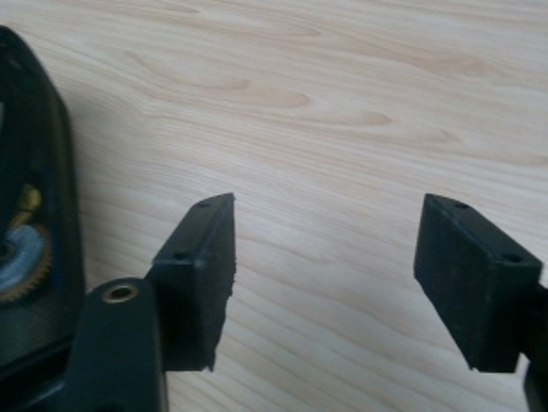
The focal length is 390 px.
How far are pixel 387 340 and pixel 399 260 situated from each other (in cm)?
3.7

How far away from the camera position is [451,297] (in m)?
0.083

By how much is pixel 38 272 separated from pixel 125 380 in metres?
0.146

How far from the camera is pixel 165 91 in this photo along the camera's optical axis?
0.251 m

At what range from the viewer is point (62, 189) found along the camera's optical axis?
0.180 meters

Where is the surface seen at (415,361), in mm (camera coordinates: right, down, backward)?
(57, 63, -153)

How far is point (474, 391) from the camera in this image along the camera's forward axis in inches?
5.70

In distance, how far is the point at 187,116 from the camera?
0.237m

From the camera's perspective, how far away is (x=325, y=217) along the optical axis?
19.0 centimetres

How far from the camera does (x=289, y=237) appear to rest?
187 millimetres

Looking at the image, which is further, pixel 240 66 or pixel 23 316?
pixel 240 66

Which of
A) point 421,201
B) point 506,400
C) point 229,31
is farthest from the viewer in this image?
point 229,31

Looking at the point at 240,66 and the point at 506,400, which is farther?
the point at 240,66

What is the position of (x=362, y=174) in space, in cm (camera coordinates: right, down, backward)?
(4.7, -1.6, -20.1)

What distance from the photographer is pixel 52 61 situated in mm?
281

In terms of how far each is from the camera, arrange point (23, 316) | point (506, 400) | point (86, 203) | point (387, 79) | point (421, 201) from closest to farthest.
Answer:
point (506, 400) < point (23, 316) < point (421, 201) < point (86, 203) < point (387, 79)

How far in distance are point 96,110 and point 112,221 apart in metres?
0.087

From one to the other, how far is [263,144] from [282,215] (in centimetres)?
4.8

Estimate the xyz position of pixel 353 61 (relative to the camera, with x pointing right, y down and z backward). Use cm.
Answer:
(5.2, -9.4, -24.8)

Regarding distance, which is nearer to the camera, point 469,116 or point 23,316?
point 23,316

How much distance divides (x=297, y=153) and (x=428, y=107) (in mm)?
83

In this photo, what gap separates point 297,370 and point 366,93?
0.530 ft

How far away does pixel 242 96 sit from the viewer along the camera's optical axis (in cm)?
24.1
